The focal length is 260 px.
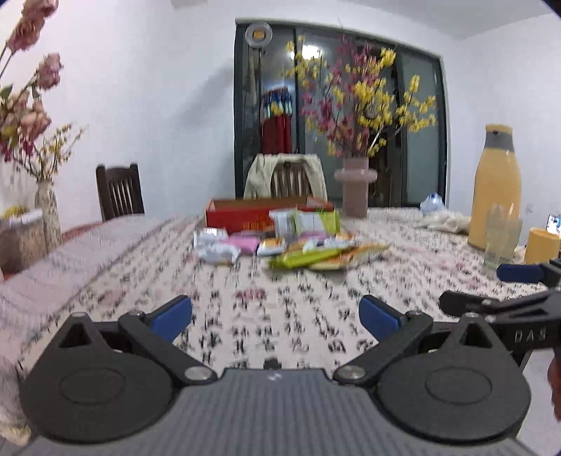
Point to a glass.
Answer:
[502,239]

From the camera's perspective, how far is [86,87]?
73.5 centimetres

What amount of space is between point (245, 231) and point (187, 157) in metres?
1.65

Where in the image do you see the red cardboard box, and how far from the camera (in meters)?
[244,213], 0.624 meters

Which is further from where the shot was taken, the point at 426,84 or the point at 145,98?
the point at 426,84

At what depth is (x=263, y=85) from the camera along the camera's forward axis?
2.08 m

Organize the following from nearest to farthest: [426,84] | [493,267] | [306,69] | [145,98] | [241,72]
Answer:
[493,267]
[306,69]
[145,98]
[241,72]
[426,84]

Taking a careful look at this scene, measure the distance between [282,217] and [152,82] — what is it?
66.68 inches

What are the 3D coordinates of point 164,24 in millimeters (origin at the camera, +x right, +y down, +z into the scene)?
(-933, -1735, 1518)

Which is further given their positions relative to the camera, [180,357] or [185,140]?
[185,140]

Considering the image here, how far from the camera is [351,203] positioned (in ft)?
2.76

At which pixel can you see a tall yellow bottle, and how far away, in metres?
(497, 186), 0.432 metres

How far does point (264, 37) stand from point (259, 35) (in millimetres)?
43

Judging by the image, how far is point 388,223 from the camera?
0.76m

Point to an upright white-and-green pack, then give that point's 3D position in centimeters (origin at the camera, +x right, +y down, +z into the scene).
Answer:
(305, 220), at (6.3, -2.5, 56.2)

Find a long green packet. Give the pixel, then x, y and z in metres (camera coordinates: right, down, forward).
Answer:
(308, 257), at (0.054, 0.041, 0.432)

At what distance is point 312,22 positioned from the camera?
1.88 m

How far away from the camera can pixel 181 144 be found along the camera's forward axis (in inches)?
78.21

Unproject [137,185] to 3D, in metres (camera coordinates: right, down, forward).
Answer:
(-0.761, -0.258, 1.284)

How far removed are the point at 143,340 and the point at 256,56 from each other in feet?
8.28

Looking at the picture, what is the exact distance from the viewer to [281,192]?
5.306ft

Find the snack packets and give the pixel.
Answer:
[281,242]

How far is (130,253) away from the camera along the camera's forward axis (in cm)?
51.9
